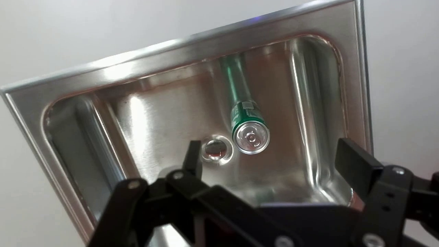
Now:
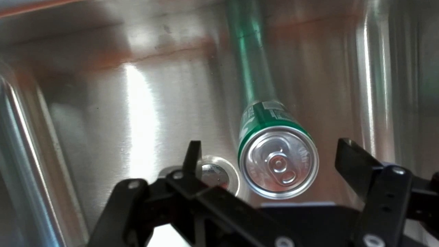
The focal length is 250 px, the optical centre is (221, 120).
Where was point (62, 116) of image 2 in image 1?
[123, 121]
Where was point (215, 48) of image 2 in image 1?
[209, 74]
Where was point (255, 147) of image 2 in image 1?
[240, 131]
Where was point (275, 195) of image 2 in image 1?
[250, 152]
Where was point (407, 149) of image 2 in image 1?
[319, 120]
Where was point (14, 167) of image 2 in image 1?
[102, 154]
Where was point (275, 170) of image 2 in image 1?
[250, 141]
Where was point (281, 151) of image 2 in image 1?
[252, 132]
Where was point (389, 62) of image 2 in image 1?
[306, 76]
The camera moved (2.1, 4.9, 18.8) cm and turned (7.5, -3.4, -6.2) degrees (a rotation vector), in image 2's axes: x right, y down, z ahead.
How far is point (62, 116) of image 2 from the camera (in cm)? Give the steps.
Same point in image 1: (123, 121)
Lens distortion: small
Without the rotation = (123, 121) rotated by (-7.5, 3.4, 6.2) degrees = (138, 144)
Parallax in x = 138 - 62 = 76 px
Pixels from centre = 138 - 221 = -83 px
Depth = (focal length * move right - pixels from centre * move ahead) / parallax = (250 * 2.1 - (-83) * 18.8) / 76 = (525 - (-1560.4)) / 76 = 2085.4 / 76 = 27.4 cm
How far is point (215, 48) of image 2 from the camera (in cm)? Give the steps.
Same point in image 1: (209, 74)
Lens distortion: small
Without the rotation = (209, 74) rotated by (-7.5, 3.4, 6.2) degrees = (227, 107)
Parallax in y = 107 - 48 = 59 px
Pixels from centre = 107 - 120 = -13 px
Depth = (focal length * move down - pixels from centre * move ahead) / parallax = (250 * 4.9 - (-13) * 18.8) / 59 = (1225 - (-244.4)) / 59 = 1469.4 / 59 = 24.9 cm
